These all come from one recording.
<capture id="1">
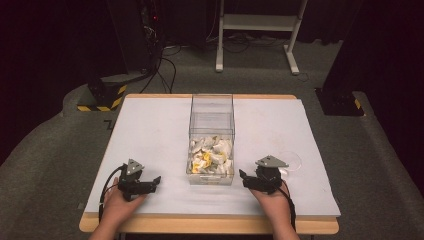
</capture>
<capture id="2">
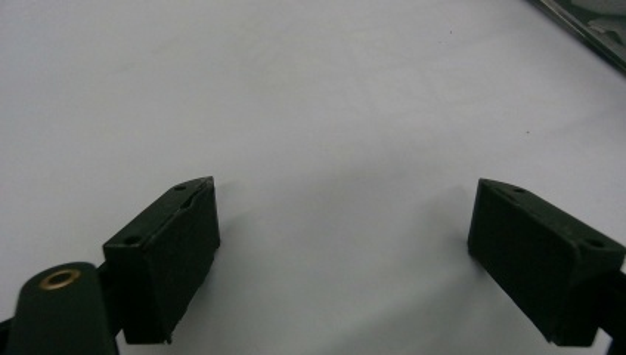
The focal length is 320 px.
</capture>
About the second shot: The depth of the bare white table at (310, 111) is 13.6 centimetres.
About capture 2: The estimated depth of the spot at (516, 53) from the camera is 15.4 centimetres.
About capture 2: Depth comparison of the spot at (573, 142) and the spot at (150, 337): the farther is the spot at (573, 142).
